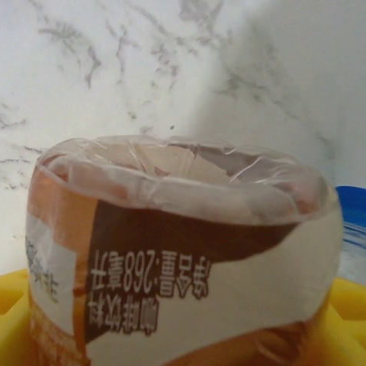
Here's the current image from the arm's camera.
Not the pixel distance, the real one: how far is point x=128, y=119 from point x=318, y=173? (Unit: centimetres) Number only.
10.4

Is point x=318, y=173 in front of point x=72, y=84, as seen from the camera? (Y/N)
N.

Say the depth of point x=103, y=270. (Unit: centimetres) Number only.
5.1

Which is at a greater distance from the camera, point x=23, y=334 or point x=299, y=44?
point x=299, y=44

